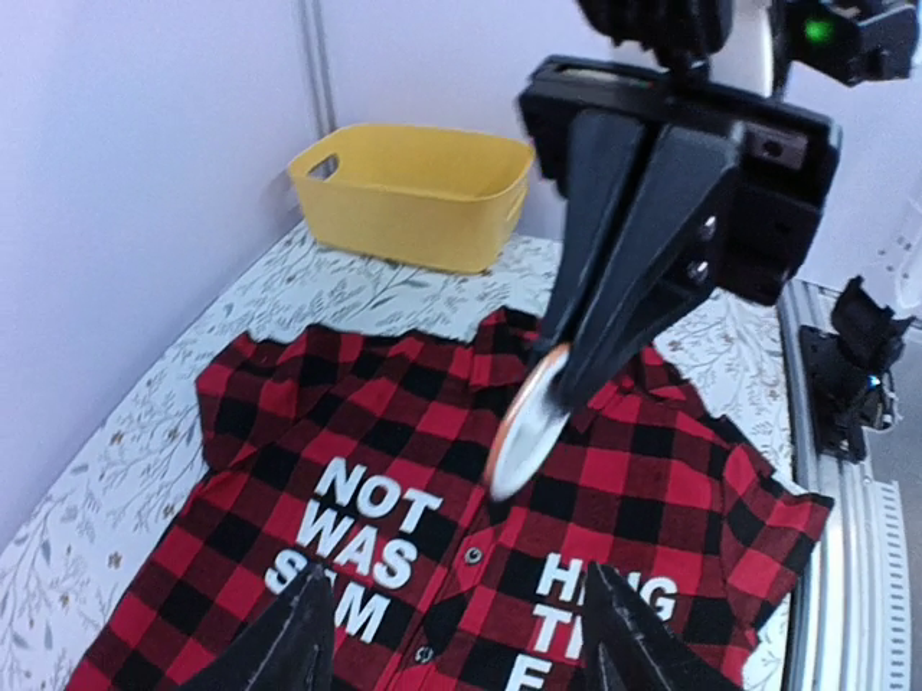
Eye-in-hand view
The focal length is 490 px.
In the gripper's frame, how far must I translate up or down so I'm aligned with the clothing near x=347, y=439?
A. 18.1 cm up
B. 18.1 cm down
B
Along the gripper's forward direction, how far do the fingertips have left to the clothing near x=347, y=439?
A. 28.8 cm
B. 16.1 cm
A
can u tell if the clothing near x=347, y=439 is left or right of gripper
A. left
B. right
A
